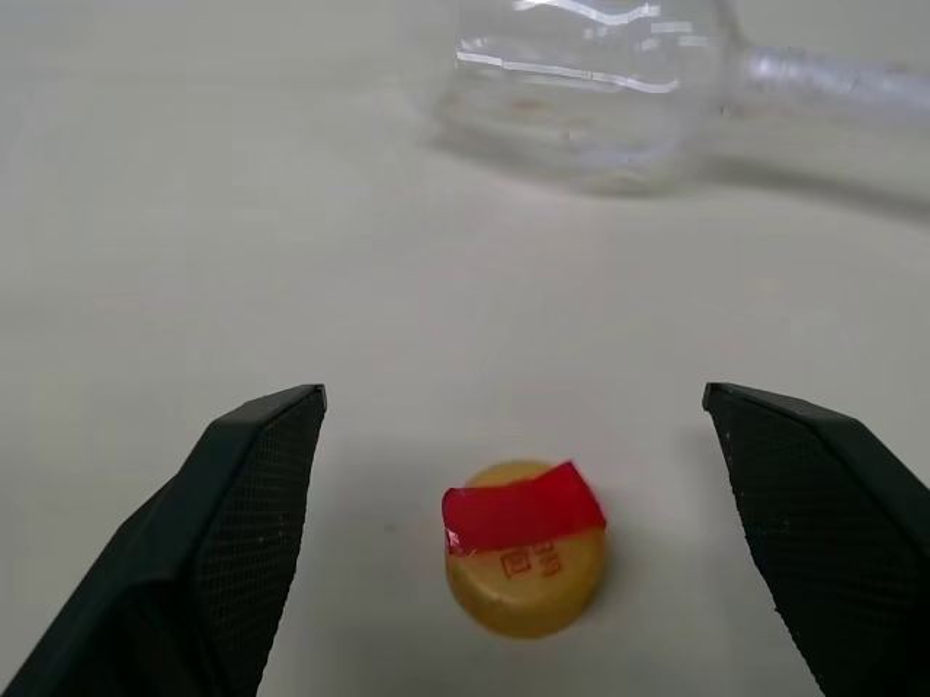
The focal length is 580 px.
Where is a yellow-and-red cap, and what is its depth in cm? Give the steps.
Location: (526, 571)
Opposite edges: (524, 461), (524, 638)
Span in pixels = 638 − 461 = 177 px
Physical span ≈ 3.3 cm
Distance from the camera = focal length × physical span / span in pixels = 580 × 3.3 / 177 = 10.8 cm
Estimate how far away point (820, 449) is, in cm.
7.2
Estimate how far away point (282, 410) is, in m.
0.084
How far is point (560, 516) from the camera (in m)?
0.111
